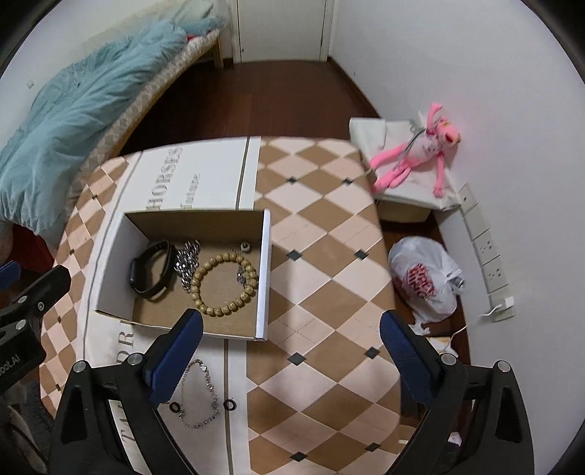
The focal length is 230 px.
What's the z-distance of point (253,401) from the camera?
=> 7.6 in
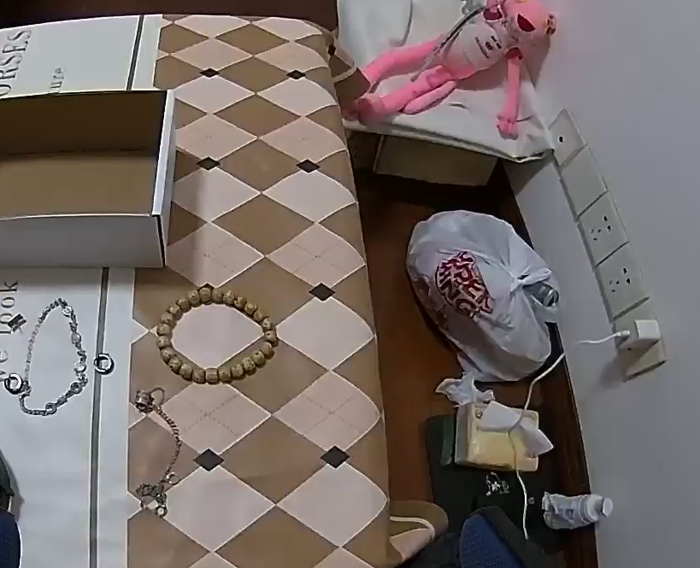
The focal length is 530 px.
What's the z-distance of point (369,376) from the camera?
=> 14.5 in
